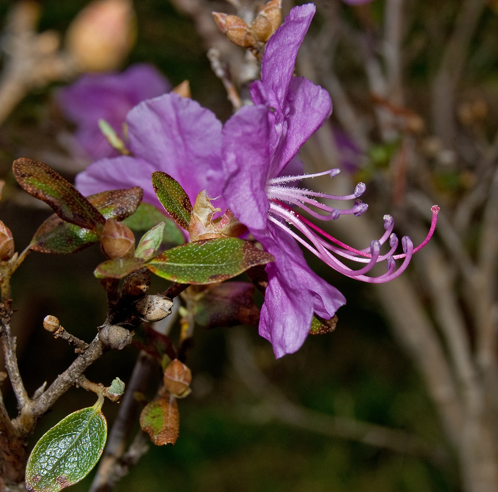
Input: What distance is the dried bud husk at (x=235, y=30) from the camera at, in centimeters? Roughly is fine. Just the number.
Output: 10
